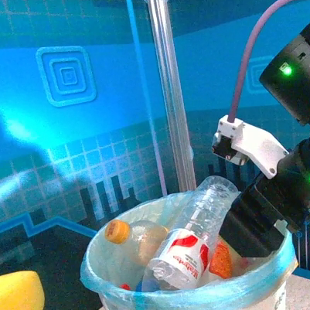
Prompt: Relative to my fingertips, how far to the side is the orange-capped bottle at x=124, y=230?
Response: left: 8.8 centimetres

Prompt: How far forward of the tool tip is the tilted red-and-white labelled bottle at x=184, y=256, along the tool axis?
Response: 21.5 centimetres

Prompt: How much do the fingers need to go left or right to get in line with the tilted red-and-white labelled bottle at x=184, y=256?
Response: left: 0.7 centimetres

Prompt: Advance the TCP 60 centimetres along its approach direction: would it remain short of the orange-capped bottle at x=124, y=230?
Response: no

